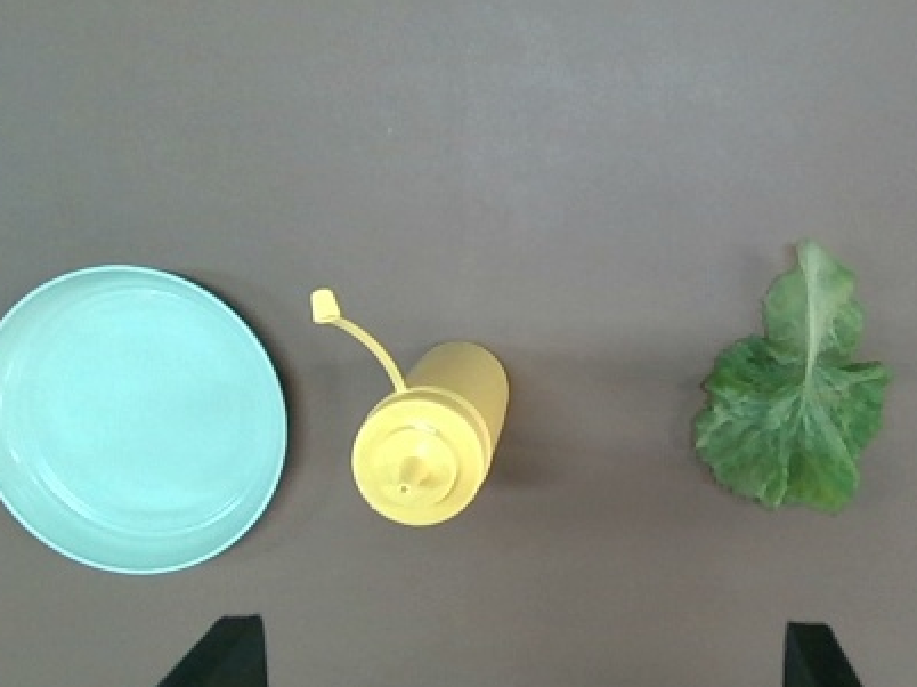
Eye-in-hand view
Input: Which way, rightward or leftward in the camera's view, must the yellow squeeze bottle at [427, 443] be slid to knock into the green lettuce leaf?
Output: rightward
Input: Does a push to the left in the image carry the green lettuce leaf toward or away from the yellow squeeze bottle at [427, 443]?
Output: toward
